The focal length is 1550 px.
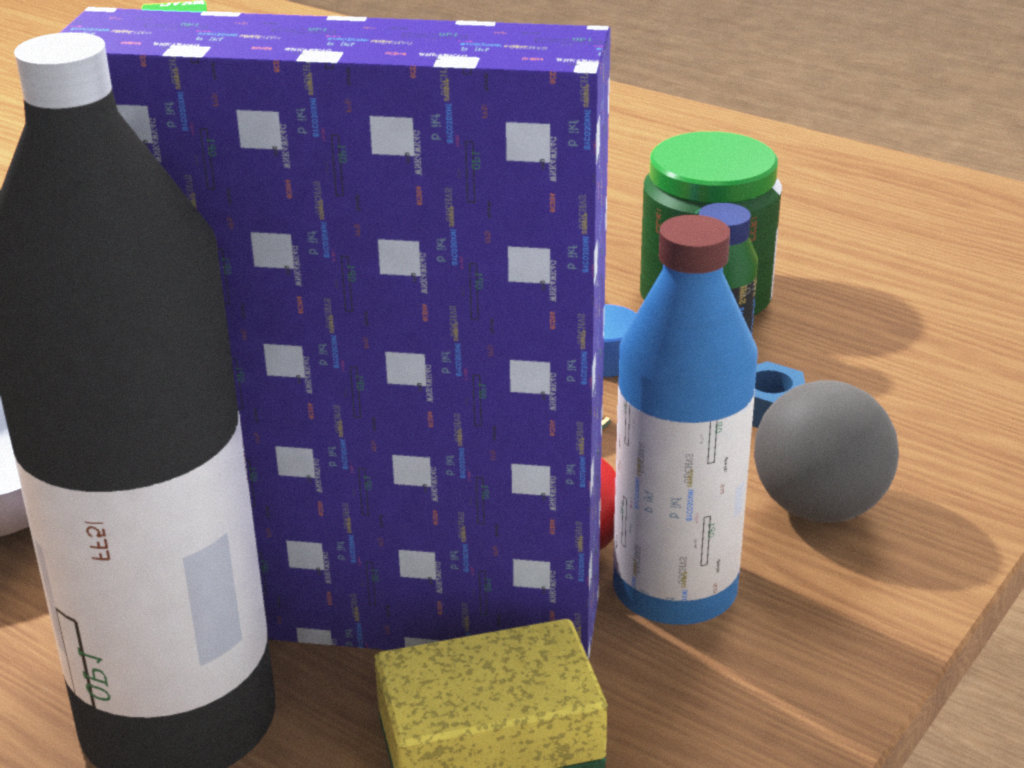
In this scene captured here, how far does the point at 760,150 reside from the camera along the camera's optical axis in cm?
96.0

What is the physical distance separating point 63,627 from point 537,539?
0.663ft

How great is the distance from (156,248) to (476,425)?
0.167m

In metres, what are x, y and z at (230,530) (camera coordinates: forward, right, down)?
(0.617, -0.112, 0.058)

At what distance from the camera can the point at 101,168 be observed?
0.534m

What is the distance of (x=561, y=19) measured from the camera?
406.0 centimetres

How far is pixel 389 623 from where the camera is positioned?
71.8 centimetres

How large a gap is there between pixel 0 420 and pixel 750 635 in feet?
1.419

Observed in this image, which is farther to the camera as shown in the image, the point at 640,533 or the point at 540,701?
the point at 640,533

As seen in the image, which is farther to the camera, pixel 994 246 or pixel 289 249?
pixel 994 246

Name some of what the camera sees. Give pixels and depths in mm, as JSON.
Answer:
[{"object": "sponge", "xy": [493, 701], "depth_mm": 644}, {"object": "box", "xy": [398, 302], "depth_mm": 624}]

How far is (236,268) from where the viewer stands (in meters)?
0.627

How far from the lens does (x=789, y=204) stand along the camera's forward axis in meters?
1.125

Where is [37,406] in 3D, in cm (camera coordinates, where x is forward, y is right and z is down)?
(56.1, -17.2, 0.8)

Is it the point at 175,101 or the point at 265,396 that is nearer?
the point at 175,101

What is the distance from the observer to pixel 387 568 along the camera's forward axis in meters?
0.700

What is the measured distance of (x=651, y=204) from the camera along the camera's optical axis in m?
0.954

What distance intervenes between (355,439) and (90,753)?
0.177 metres
